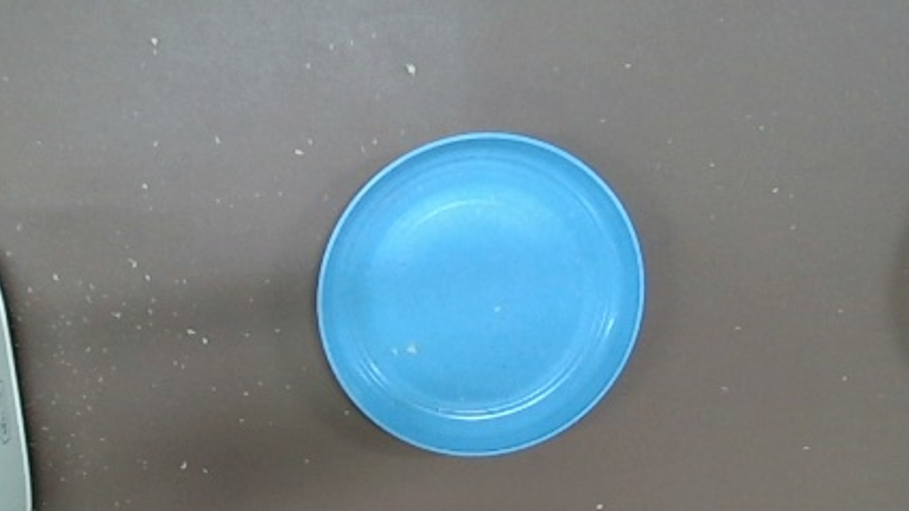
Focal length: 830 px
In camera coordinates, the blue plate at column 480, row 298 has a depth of twenty inches.
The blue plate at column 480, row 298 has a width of eight inches.
